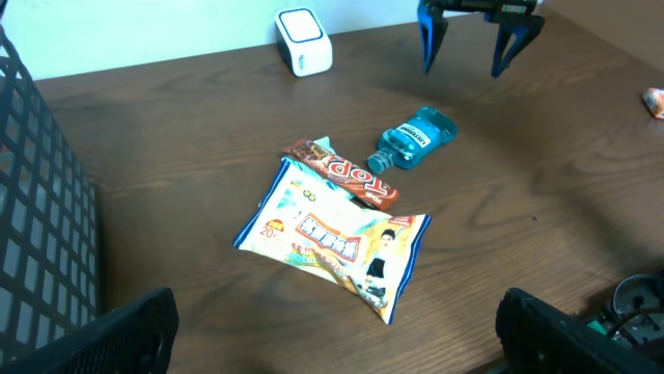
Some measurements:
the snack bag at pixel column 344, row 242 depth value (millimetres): 421
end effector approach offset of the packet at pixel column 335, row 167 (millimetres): 377
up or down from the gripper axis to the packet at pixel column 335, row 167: down
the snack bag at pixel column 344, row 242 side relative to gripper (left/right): right
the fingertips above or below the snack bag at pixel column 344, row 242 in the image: below
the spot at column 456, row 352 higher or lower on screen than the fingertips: lower
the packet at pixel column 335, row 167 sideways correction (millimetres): right 1
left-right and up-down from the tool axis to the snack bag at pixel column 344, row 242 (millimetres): right 13, down 175
